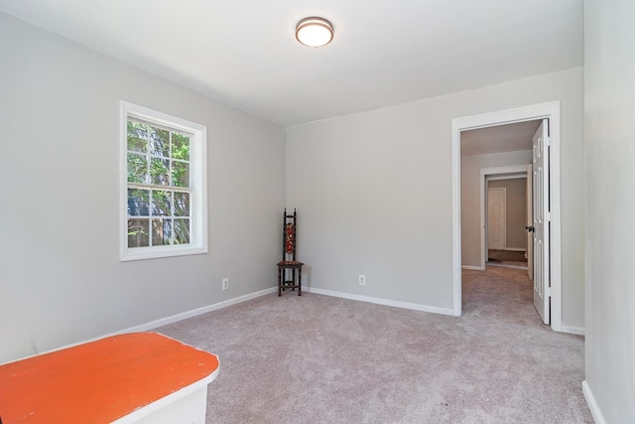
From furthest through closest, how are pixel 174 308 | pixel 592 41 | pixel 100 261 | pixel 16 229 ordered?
pixel 174 308
pixel 100 261
pixel 16 229
pixel 592 41

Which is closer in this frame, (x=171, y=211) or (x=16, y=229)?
(x=16, y=229)

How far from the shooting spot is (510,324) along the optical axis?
3070 millimetres

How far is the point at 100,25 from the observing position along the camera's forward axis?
7.28ft

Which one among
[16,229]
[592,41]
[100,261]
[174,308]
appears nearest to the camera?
[592,41]

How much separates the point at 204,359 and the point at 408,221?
3.11m

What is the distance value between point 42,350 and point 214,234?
1.72 metres

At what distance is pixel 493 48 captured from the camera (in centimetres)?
250

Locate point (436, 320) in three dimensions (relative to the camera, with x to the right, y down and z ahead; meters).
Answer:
(1.23, 1.13, 3.20)

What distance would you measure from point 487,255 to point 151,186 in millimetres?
7645

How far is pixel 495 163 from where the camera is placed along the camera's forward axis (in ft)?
20.5

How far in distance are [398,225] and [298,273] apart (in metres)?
1.67

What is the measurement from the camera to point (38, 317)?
2.22 meters

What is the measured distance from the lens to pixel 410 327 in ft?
9.84

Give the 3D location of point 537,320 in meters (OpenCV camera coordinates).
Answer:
(2.27, 1.12, 3.18)

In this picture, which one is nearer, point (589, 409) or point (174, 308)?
point (589, 409)

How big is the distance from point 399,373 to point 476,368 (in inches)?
22.4

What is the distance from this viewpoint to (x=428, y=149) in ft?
11.7

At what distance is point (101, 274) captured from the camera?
8.43 feet

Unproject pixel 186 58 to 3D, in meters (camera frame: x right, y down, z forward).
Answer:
(-1.13, -1.32, 2.65)

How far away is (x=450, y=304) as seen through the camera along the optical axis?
3395mm

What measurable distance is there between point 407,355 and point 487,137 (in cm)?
410

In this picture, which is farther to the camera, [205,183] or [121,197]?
[205,183]
